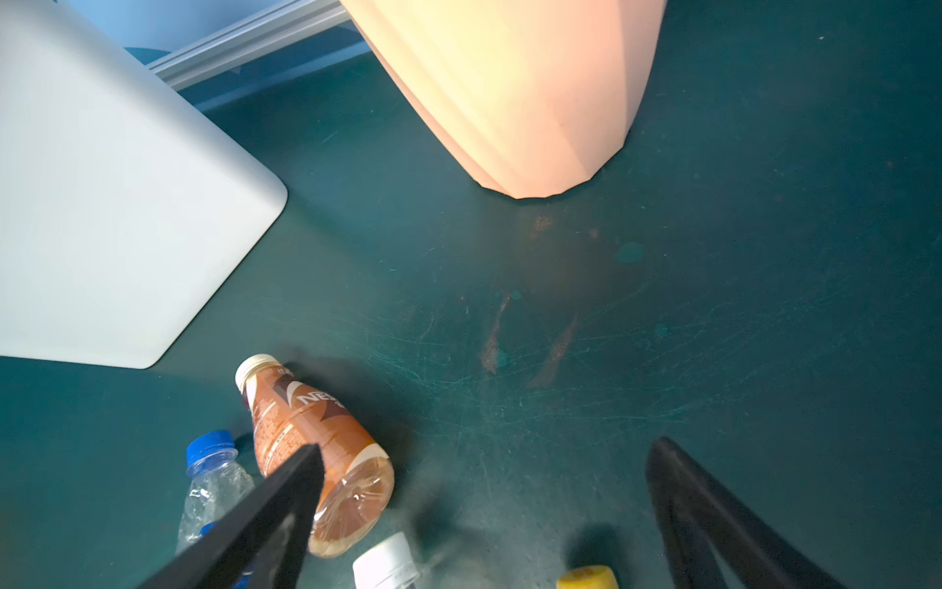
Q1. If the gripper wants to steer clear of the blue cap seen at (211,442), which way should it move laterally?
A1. Right.

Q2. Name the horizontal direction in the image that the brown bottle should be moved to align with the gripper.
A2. Right.

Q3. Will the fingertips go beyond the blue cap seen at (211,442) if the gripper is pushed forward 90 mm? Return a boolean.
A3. False

